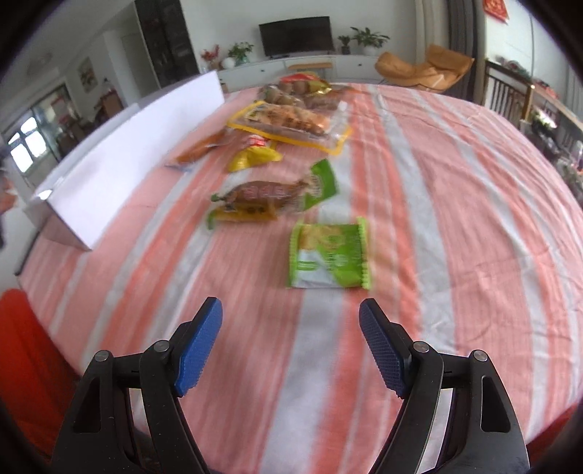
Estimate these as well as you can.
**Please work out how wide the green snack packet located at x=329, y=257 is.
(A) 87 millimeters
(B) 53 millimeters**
B

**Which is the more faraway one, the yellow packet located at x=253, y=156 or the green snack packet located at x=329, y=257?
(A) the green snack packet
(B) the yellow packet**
B

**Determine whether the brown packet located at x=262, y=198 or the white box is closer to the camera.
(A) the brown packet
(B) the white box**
A

